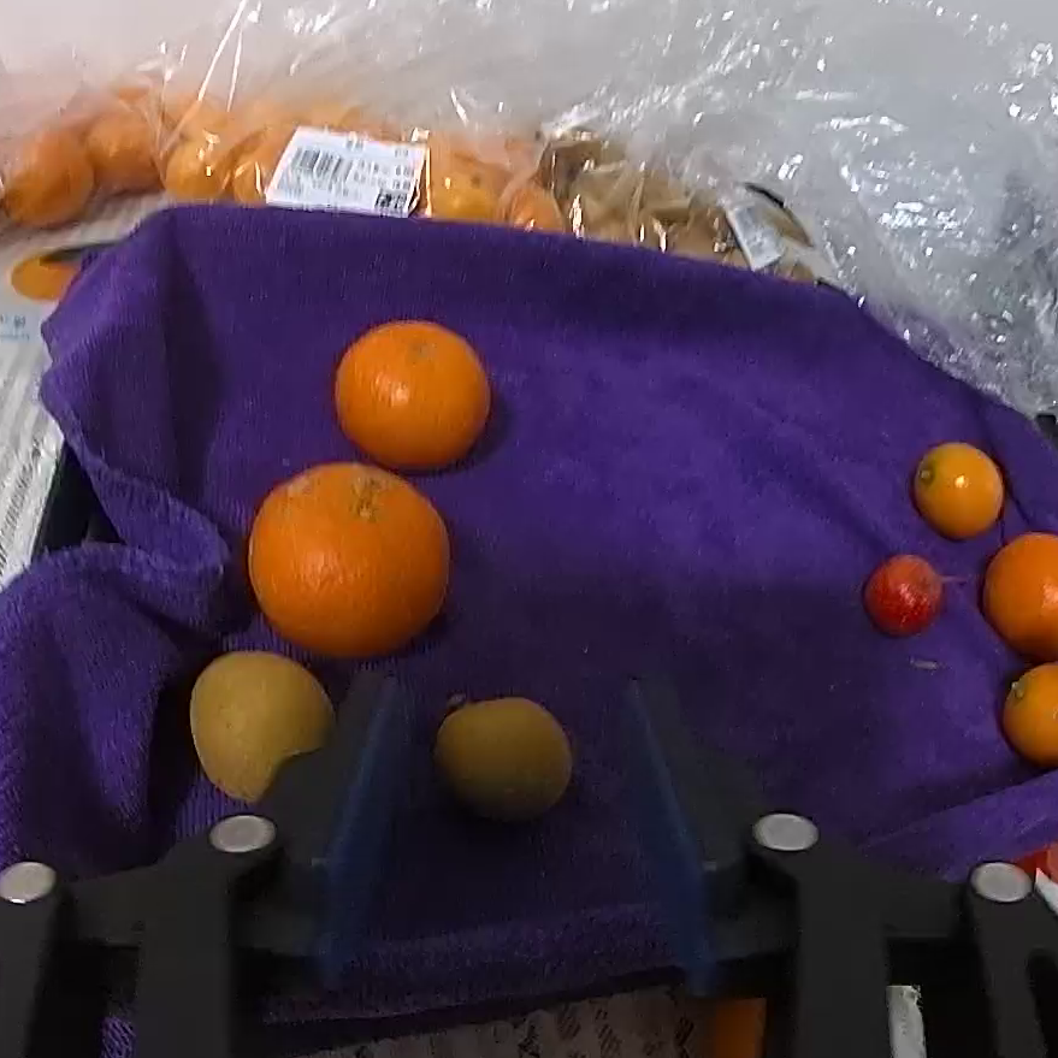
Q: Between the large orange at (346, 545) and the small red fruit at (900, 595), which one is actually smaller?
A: The small red fruit
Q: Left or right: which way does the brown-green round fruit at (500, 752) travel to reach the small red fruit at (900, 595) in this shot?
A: Right
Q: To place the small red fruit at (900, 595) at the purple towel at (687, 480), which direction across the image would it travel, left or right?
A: Left
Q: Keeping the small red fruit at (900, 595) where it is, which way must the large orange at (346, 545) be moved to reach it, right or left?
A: Right
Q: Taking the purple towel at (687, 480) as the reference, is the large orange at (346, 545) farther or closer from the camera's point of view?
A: Closer
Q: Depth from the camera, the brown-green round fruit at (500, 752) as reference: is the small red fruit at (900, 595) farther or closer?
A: Farther
